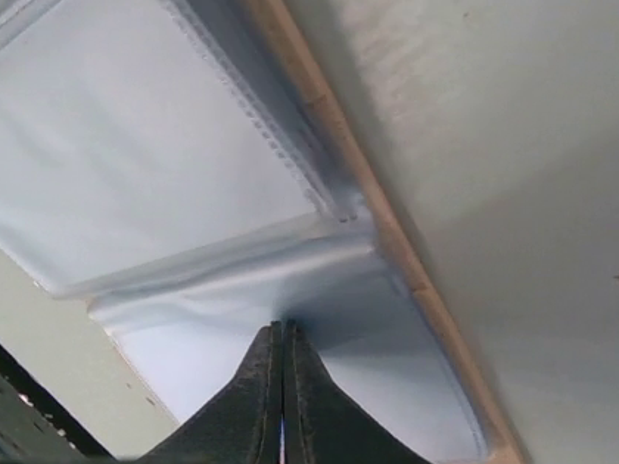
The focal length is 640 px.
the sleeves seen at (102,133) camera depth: 11.7 centimetres
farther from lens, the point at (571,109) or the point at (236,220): The point at (236,220)
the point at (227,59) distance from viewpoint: 10.0 centimetres
